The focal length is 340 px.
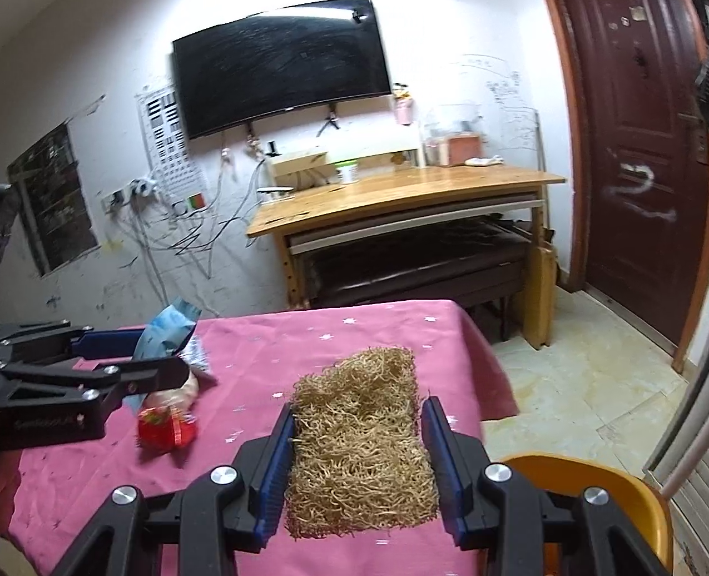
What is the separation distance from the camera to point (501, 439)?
983 mm

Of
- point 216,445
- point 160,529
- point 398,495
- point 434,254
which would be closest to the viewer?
point 160,529

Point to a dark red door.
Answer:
(635, 141)

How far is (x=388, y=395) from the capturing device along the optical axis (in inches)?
4.24

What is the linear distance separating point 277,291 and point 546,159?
1716 mm

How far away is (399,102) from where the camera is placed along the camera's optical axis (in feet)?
4.837

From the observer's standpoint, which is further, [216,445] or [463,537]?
[216,445]

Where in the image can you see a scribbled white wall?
(96, 58)

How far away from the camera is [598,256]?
151.0 cm

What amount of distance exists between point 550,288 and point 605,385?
46.3 cm

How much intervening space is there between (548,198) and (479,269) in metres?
0.981

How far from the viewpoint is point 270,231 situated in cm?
96.0

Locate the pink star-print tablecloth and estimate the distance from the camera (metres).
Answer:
[357, 330], 0.354 metres

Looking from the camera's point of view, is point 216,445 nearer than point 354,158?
Yes

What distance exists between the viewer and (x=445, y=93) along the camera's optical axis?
4.926 feet

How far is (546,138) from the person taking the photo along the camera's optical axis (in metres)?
1.620

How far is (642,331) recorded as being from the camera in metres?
1.228

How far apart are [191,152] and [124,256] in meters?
0.661

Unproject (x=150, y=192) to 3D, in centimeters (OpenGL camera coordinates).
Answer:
(-99.3, 49.3, -141.6)

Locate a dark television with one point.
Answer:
(282, 66)

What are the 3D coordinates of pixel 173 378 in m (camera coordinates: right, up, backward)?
(-0.098, -0.046, -0.161)

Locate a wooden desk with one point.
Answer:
[402, 191]
